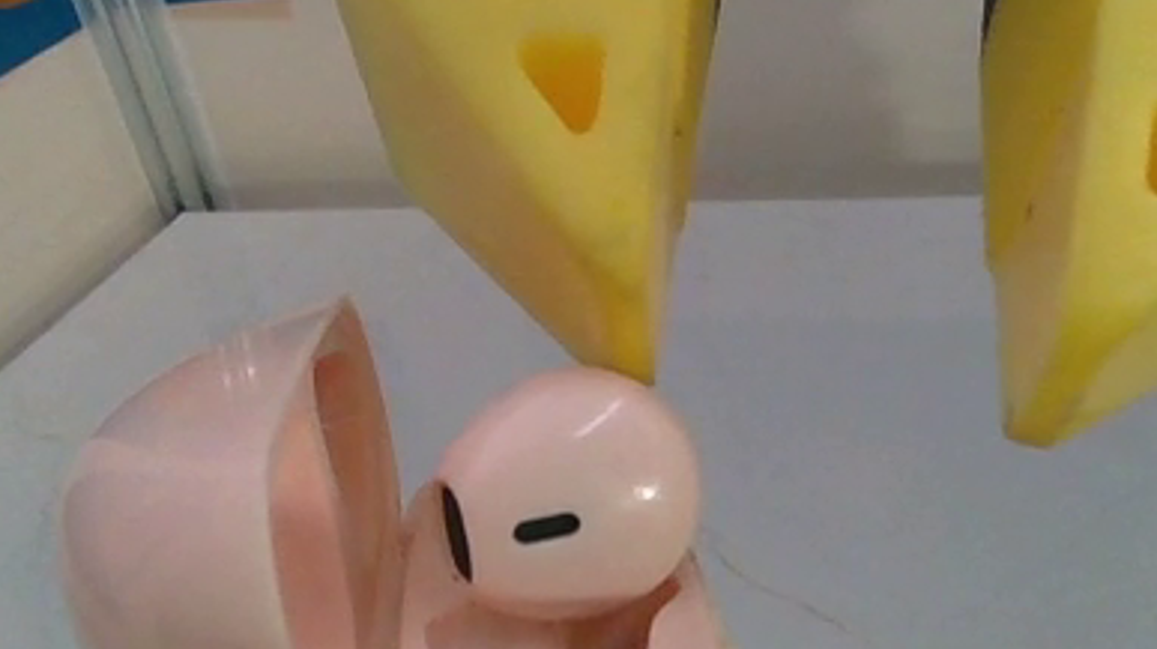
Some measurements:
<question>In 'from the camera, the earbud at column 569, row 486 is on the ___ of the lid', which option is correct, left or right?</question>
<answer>right</answer>
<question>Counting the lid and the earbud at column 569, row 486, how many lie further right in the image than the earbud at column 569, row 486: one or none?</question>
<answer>none</answer>
